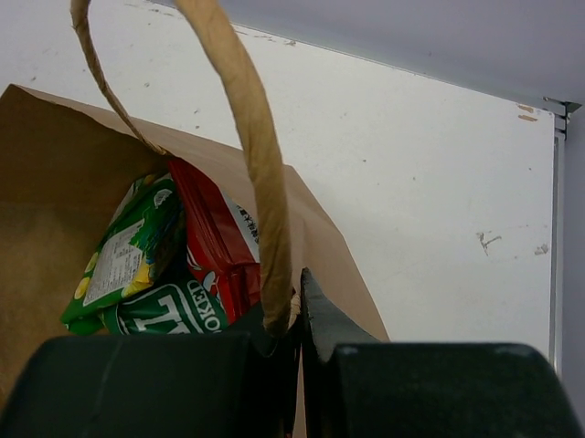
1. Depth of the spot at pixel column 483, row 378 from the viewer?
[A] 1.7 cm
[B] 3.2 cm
[B]
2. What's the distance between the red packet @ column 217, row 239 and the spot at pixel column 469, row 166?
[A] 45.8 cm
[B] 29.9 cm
[A]
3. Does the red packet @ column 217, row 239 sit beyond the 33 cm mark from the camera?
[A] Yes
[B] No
[B]
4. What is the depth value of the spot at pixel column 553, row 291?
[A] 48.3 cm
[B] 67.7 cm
[A]
